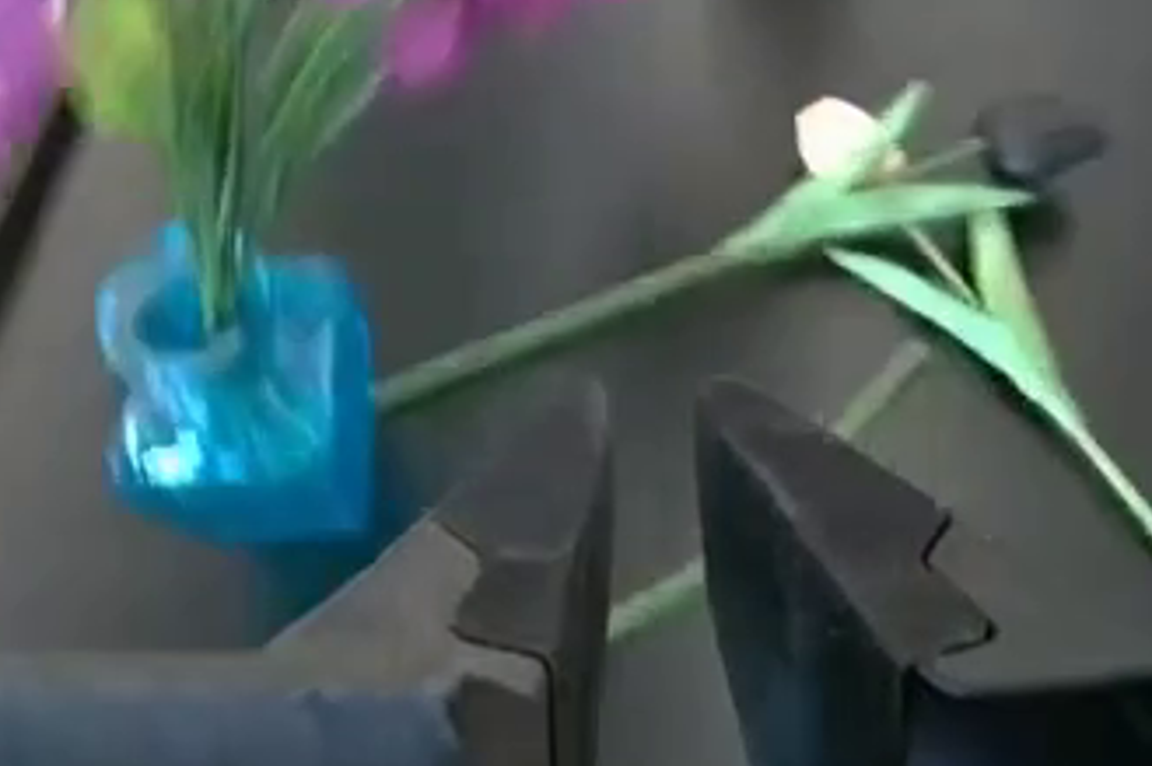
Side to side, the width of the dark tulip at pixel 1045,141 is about 4.2 cm.
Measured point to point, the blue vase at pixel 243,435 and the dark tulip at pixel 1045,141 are 30.9 cm apart.
